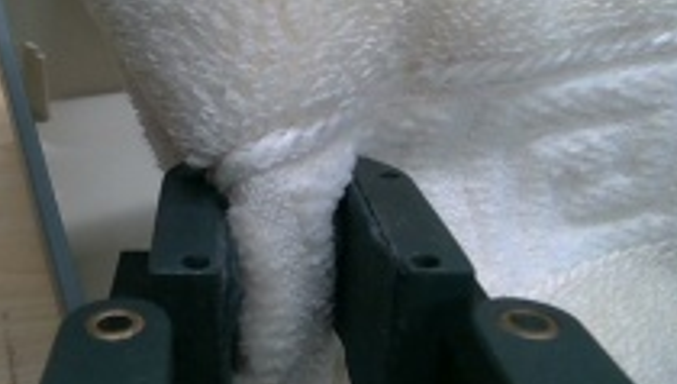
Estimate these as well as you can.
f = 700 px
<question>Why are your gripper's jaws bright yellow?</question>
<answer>They aren't yellow; they're dark, nearly black.</answer>
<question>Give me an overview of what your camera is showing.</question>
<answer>Two dark gripper jaws are closed around a bunched part of a fluffy white cloth. The cloth fills most of the upper and right parts of the view. On the left there is a pale surface, a grey-blue edge and a strip that looks like light wood.</answer>
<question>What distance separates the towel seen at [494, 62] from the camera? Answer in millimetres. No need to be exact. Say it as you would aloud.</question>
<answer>one hundred fourteen millimetres</answer>
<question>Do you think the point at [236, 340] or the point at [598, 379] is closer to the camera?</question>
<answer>the point at [598, 379]</answer>
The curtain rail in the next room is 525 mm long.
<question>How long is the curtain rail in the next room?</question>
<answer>525 mm.</answer>
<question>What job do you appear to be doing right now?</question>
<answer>I seem to be gripping part of a white towel, perhaps to move or fold it.</answer>
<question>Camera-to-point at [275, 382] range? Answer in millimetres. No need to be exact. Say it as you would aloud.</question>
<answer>ninety-two millimetres</answer>
